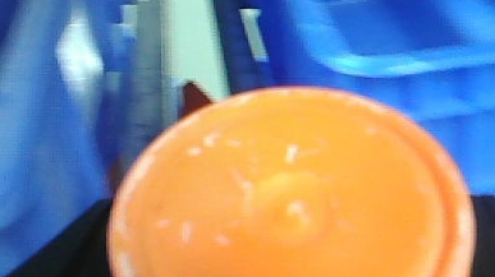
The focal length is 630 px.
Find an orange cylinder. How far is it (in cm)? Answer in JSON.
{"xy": [290, 227], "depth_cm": 8.3}
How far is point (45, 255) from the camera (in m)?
0.085
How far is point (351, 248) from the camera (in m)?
0.081
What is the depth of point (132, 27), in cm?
59.2
